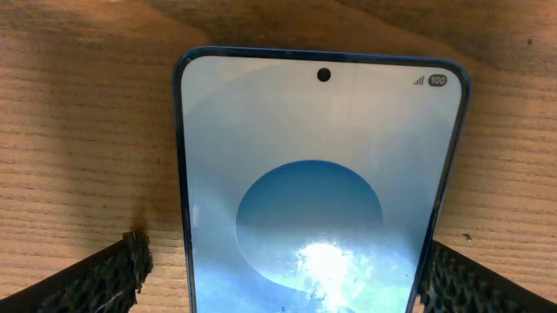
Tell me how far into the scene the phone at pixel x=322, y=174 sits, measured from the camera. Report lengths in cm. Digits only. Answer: 7.8
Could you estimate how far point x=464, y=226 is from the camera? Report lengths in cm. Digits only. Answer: 9.5
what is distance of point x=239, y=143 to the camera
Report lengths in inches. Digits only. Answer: 3.0
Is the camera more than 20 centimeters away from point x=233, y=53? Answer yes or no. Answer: no
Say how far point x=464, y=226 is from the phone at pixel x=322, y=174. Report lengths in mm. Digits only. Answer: 57
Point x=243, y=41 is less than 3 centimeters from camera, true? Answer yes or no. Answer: no
